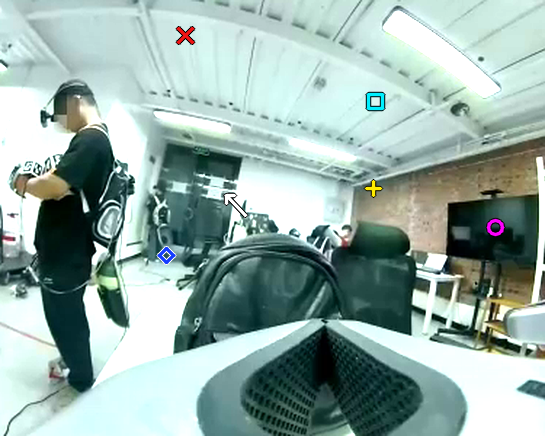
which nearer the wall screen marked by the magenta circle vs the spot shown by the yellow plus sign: The wall screen marked by the magenta circle
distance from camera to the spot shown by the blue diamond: 14.3 feet
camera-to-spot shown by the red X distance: 6.2 feet
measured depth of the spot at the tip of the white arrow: 15.3 feet
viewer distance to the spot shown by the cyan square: 7.7 feet
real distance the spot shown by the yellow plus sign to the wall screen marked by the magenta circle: 9.7 feet
